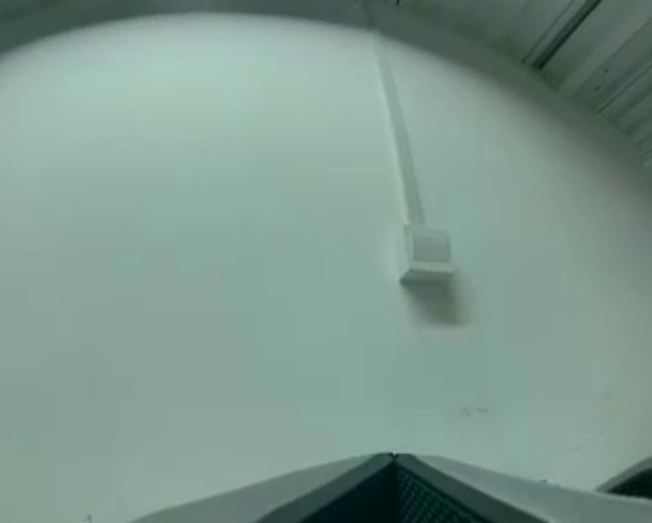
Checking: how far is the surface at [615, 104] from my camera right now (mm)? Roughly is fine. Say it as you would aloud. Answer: One thousand one hundred forty-four millimetres.
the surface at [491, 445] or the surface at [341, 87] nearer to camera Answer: The surface at [491, 445].
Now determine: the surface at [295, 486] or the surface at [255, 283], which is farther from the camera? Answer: The surface at [255, 283].
